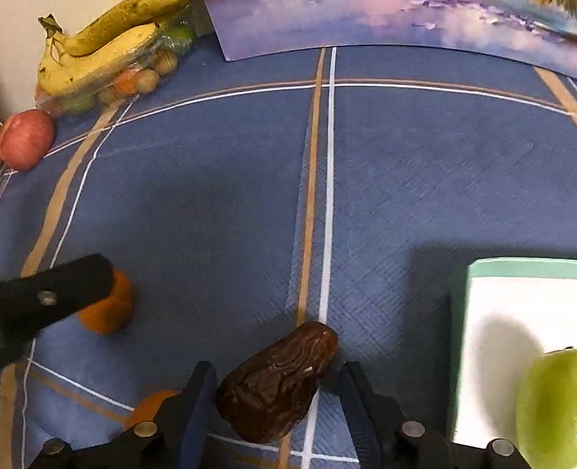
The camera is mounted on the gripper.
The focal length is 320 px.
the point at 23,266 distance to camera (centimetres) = 20.5
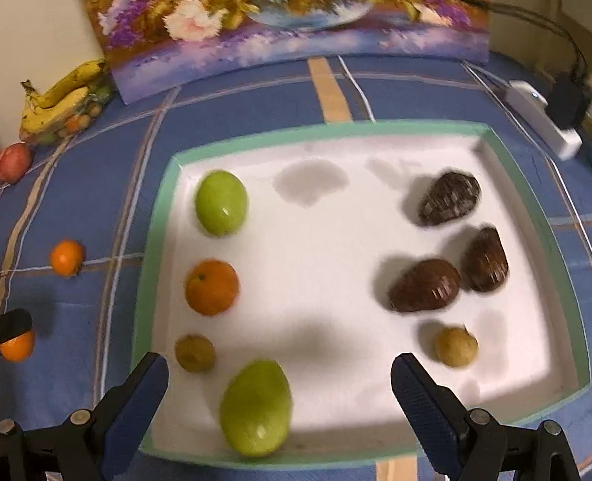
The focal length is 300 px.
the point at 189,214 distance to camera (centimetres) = 23.3
